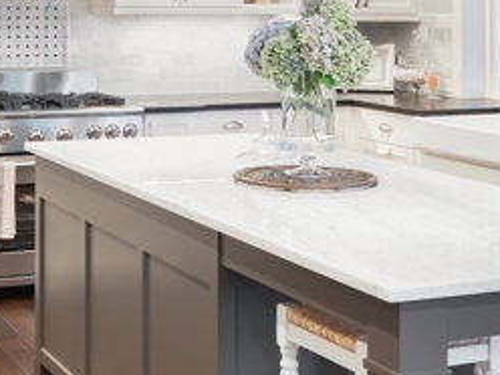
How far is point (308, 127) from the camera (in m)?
3.713
